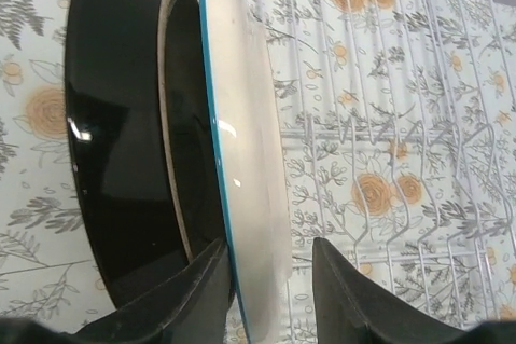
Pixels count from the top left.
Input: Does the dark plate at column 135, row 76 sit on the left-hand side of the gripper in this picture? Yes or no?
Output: yes
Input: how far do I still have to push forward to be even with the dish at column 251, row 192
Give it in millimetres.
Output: 10
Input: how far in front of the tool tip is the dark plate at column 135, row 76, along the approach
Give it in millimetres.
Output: 36
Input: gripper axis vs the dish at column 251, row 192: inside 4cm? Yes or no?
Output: yes
